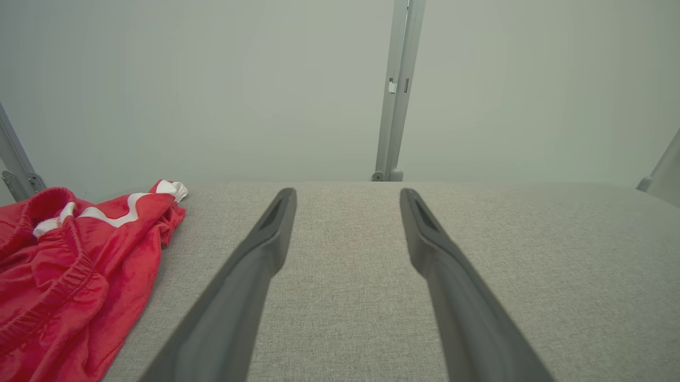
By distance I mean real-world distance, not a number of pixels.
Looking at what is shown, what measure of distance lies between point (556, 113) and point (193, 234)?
3.139 feet

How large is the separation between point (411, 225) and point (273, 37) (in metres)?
0.630

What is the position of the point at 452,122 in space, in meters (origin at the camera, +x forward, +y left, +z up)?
(0.736, -0.318, 0.172)

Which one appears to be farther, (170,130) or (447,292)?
(170,130)

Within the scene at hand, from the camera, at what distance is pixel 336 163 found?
0.753 m

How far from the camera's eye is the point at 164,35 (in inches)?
22.13

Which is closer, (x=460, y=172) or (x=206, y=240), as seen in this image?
(x=206, y=240)

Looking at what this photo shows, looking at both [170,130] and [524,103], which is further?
[524,103]

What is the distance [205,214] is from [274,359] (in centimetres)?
22.3

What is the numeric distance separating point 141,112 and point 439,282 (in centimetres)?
79.9

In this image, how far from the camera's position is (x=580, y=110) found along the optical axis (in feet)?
2.438

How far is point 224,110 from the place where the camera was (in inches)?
25.72

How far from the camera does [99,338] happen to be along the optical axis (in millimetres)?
188

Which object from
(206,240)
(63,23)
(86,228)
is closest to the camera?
(86,228)

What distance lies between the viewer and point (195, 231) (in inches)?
12.41

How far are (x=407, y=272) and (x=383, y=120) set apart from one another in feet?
1.685

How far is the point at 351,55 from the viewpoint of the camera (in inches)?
24.39

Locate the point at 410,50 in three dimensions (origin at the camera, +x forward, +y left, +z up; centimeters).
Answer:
(63.5, -17.2, 32.7)

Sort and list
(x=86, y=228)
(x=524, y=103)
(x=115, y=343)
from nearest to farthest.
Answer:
(x=115, y=343) < (x=86, y=228) < (x=524, y=103)

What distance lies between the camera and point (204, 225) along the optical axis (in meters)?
0.325

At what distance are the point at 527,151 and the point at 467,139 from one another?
21.0 centimetres

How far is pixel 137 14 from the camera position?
53.6cm

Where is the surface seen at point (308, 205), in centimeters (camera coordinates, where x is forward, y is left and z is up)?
(37.8, 4.6, -3.2)
